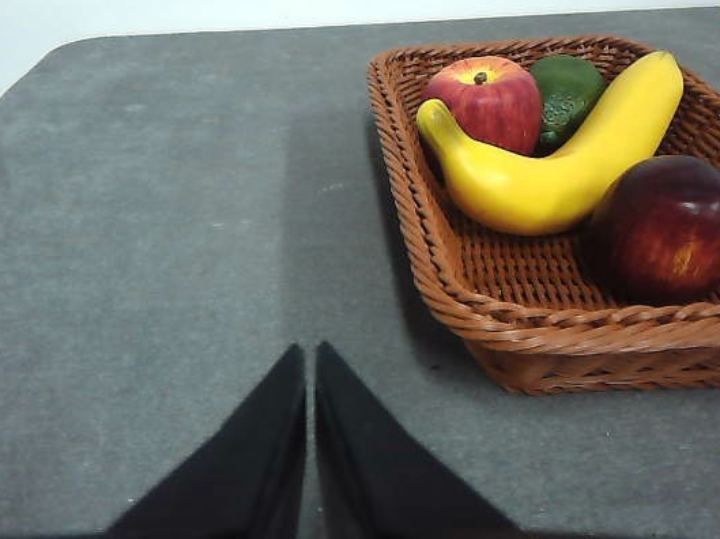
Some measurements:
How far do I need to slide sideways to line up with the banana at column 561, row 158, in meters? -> 0.127 meters to the right
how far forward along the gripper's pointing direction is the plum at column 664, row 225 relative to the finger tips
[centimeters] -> 12.9 centimeters
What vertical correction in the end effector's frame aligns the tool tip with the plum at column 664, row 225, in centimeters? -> 2.2 centimeters down
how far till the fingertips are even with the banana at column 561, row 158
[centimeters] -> 20.1 centimeters
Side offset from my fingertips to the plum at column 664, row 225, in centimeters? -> 14.2 centimeters to the right
